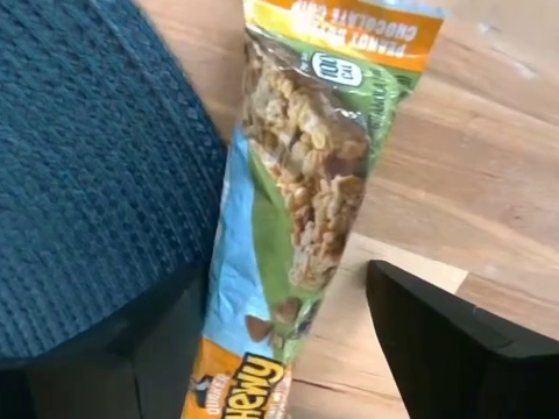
Query: What's the range from the camera to the slim granola bar near [298, 199]?
Result: 0.085 m
Query: Tell me how far into the scene point [121, 75] sits, measured from the camera.
Result: 0.090 m
Query: What's the camera's distance to point [288, 182]?
Result: 0.084 m
Query: how far away is point [330, 57] from the camera in this shot
Result: 0.081 m
